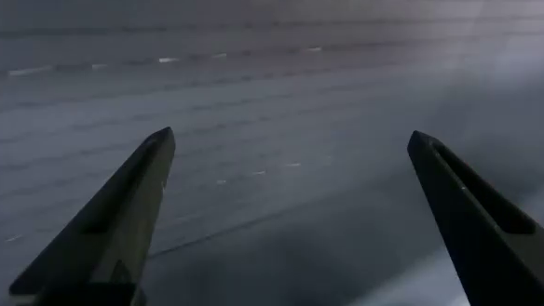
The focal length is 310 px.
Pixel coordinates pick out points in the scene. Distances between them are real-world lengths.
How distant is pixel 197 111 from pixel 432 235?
1.201 ft

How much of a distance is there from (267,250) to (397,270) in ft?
0.548

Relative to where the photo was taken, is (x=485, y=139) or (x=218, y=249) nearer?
(x=218, y=249)

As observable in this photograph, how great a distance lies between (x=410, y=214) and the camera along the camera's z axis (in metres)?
0.470

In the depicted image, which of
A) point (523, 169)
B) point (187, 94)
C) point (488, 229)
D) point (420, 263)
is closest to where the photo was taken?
point (488, 229)

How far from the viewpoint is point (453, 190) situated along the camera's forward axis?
0.096 m

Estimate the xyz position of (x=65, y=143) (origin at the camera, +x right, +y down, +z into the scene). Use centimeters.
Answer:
(-19.3, -0.9, 28.4)

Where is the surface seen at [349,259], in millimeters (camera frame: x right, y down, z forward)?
(99, 136, 393)

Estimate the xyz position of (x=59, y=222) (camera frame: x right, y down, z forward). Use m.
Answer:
(-0.228, 0.075, 0.324)

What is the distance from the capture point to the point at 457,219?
0.094 m

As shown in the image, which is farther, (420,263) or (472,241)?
(420,263)

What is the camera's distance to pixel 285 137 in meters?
0.414

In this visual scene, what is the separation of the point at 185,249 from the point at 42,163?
0.610ft

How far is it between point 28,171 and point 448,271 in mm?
485

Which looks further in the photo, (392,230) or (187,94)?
(392,230)

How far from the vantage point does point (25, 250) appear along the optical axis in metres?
0.321

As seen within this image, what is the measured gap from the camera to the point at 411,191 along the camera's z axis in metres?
0.514

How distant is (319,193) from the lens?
1.607ft

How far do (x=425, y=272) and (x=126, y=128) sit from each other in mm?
392

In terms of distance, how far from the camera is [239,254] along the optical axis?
0.382 metres

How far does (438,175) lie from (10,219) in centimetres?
37.3

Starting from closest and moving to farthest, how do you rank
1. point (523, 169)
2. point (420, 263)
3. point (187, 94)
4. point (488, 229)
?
1. point (488, 229)
2. point (187, 94)
3. point (420, 263)
4. point (523, 169)

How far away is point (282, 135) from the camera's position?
1.343ft
